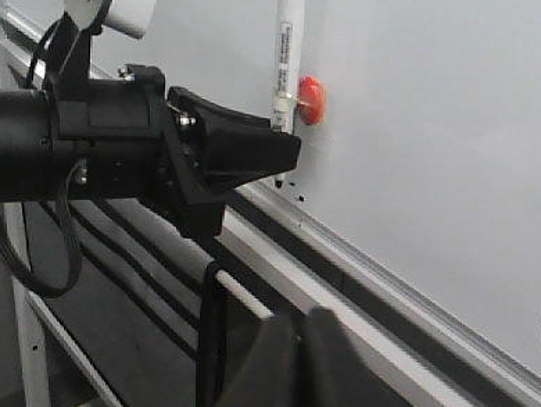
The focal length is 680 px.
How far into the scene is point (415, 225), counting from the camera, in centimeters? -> 37.2 cm
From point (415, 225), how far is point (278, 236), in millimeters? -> 135 mm
